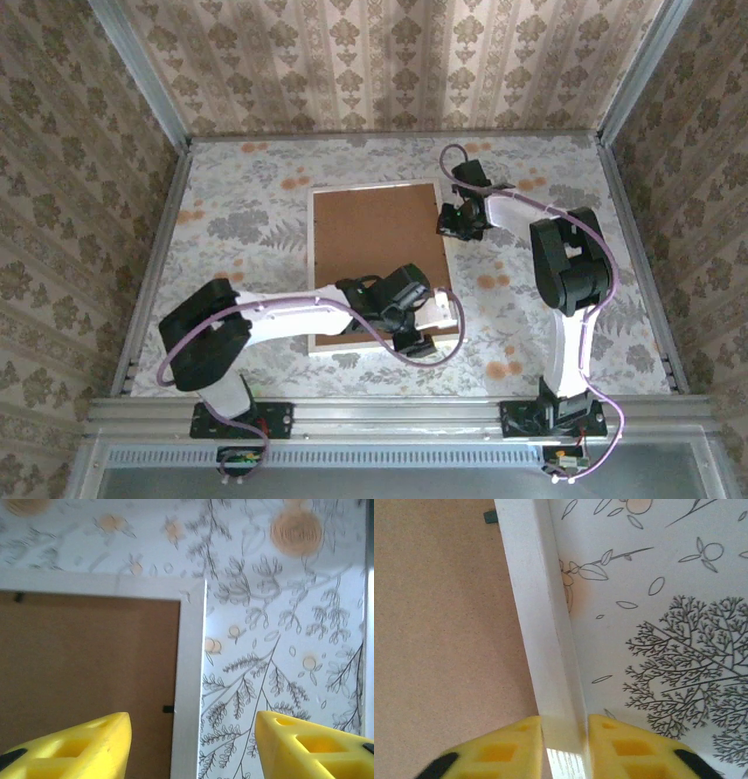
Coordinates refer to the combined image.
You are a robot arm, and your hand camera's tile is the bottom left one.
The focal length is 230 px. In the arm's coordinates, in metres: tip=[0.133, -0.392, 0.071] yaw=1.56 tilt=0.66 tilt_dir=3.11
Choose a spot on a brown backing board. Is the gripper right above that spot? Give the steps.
Brown backing board: pixel (87, 662)
Where the gripper would land: (191, 709)
Offset right in the picture: about -0.068 m
Offset up in the picture: about 0.031 m
Picture right, in the arm's axes = (cos(yaw), sin(yaw)) = (cos(1.56), sin(1.56)) = (0.011, 1.000)
Picture up, in the arm's axes = (-sin(yaw), cos(yaw)) = (-1.000, 0.011)
Move = offset right * picture right + offset up * picture up = -0.068 * (0.011, 1.000) + 0.031 * (-1.000, 0.011) = (-0.032, -0.068) m
Target = tip + move = (0.133, -0.392) + (-0.032, -0.068) = (0.101, -0.460) m
Distance to move = sqrt((-0.032)^2 + (-0.068)^2) = 0.075 m
Lined up (within 0.02 m)? 0.075 >= 0.02, so no
